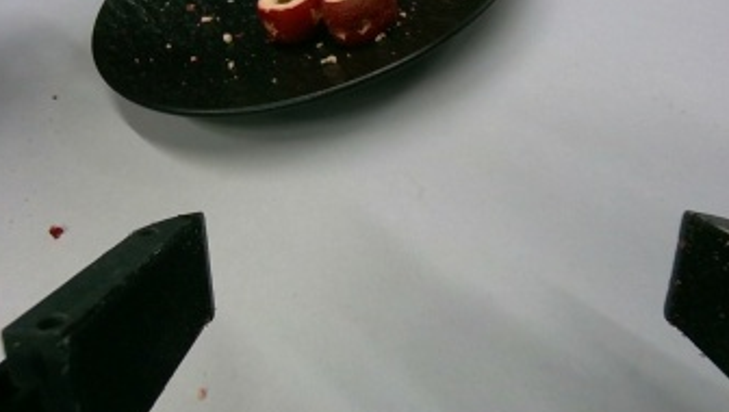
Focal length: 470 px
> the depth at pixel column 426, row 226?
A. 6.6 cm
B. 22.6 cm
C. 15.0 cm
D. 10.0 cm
C
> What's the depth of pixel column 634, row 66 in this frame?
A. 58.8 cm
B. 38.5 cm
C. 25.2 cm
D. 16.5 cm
D
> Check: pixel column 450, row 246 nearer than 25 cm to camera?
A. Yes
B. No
A
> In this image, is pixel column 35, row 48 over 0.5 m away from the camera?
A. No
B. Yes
A
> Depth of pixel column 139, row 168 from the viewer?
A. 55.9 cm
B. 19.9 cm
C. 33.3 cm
B
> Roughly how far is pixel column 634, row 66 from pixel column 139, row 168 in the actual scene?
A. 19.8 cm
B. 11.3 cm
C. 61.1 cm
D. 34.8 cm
A
